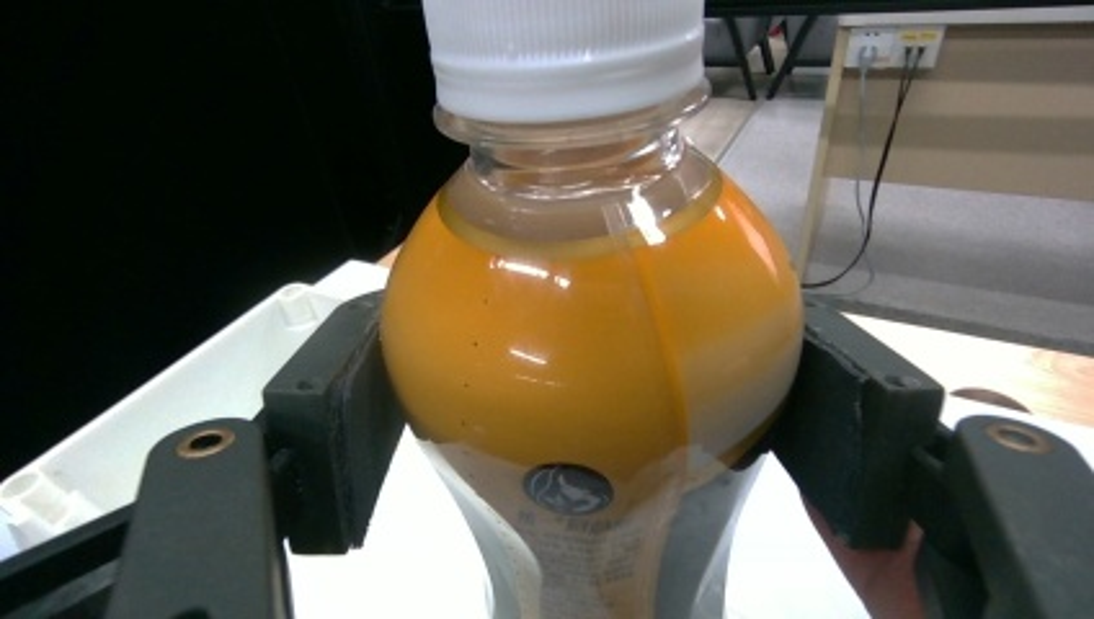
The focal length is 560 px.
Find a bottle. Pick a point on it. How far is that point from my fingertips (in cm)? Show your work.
Where the fingertips would meet: pixel (590, 341), depth: about 11.2 cm
Bottle: pixel (589, 323), depth: about 6.3 cm
Forward = object depth - fingertip depth = 6.3 - 11.2 = -4.9 cm
Right of the fingertips: about -0.4 cm
Down from the fingertips: about -0.5 cm
Total distance = sqrt(forward^2 + right^2 + down^2) = sqrt((-4.9)^2 + (-0.4)^2 + (-0.5)^2) = 4.9 cm
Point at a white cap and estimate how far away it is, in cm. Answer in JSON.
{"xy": [540, 60], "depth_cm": 5.8}
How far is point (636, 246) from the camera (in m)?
0.064
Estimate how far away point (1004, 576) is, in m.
0.050
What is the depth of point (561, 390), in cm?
6.3
